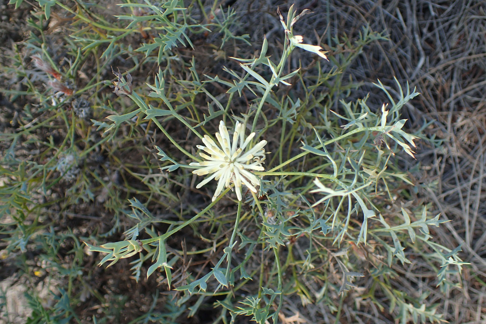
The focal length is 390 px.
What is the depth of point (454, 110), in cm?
36.1
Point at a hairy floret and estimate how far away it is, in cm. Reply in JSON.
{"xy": [231, 160], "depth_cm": 20.1}
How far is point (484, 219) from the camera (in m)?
0.354
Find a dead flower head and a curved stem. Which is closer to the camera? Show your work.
Dead flower head: pixel (45, 66), depth: about 28.2 cm
Curved stem: pixel (327, 144), depth: about 19.9 cm
Compare the depths: 19.9 < 28.2
Closer to the camera: curved stem
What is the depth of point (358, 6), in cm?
35.2
